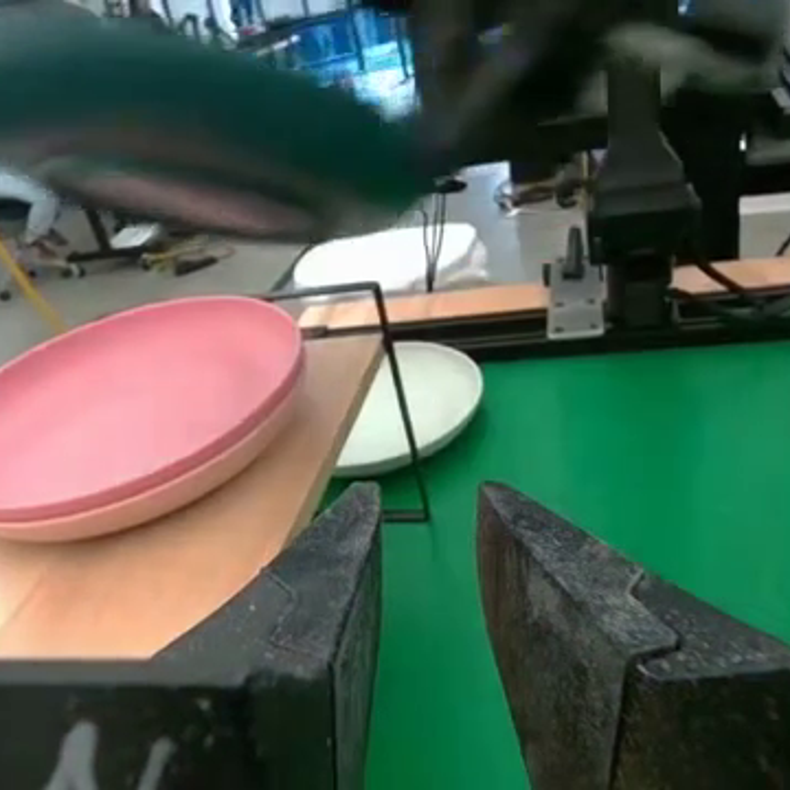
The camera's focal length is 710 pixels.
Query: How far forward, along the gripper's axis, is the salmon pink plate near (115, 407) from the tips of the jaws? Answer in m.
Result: 0.262 meters
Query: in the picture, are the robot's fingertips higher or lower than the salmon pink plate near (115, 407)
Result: lower
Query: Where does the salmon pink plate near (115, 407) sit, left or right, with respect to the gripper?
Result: left
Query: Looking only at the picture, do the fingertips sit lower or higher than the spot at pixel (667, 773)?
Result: higher
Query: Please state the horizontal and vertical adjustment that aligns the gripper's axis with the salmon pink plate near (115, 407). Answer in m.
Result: left by 0.147 meters, down by 0.078 meters
